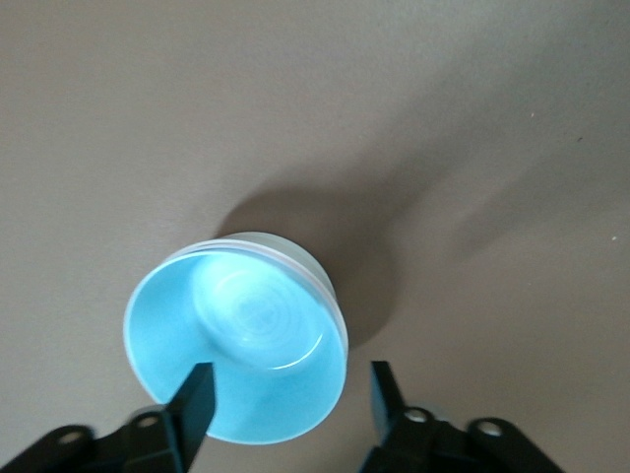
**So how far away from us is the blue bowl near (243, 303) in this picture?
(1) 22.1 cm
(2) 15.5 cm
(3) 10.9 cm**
1

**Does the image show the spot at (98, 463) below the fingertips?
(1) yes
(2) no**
1

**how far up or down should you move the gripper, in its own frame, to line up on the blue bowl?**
up: 1.5 cm

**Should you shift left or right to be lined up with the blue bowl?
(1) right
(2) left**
2

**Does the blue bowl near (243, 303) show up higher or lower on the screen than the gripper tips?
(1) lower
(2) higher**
2

